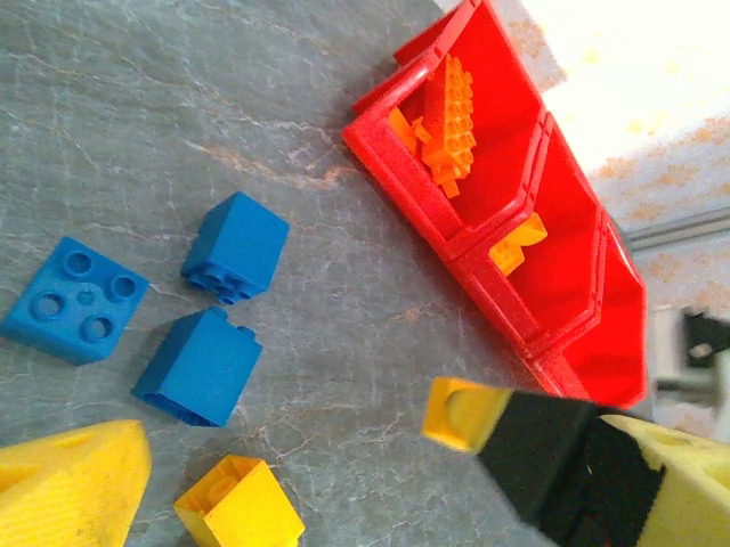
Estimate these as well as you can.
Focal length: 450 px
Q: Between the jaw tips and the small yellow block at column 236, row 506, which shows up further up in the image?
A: the jaw tips
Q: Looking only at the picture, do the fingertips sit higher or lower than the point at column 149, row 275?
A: lower
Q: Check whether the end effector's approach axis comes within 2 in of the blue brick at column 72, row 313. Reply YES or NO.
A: NO
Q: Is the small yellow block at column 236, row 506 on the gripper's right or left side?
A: left
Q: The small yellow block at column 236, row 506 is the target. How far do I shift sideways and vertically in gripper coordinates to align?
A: left: 2.0 in / down: 3.5 in
